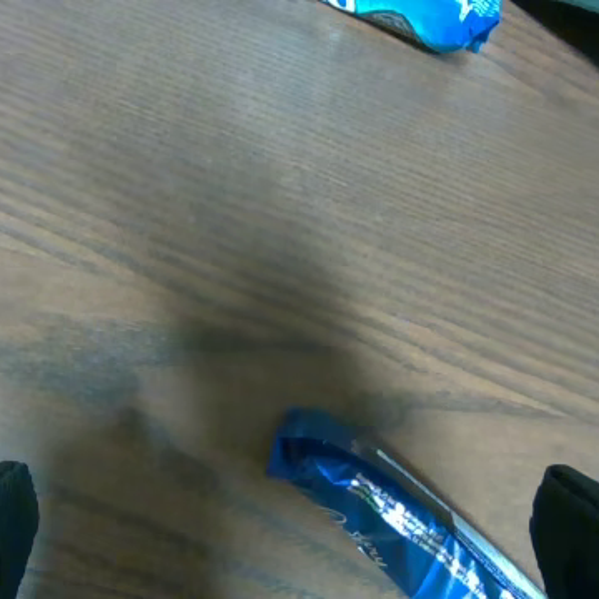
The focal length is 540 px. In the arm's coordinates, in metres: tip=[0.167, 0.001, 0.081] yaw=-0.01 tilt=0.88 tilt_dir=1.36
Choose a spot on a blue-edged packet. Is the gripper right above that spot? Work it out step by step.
Blue-edged packet: pixel (415, 538)
Going straight down, the gripper lands at: (205, 508)
Error right in the picture: about 0.068 m
Error up in the picture: about -0.009 m
Picture right, in the arm's axes = (cos(yaw), sin(yaw)) = (cos(-0.01), sin(-0.01)) = (1.000, -0.010)
Picture up, in the arm's axes = (-sin(yaw), cos(yaw)) = (0.010, 1.000)
Move = error right * picture right + error up * picture up = 0.068 * (1.000, -0.010) + (-0.009) * (0.010, 1.000) = (0.068, -0.010) m
Target = tip + move = (0.167, 0.001) + (0.068, -0.010) = (0.235, -0.009) m
Length of the move = sqrt(0.068^2 + (-0.010)^2) = 0.069 m
Lined up (within 0.02 m)? 0.069 >= 0.02, so no
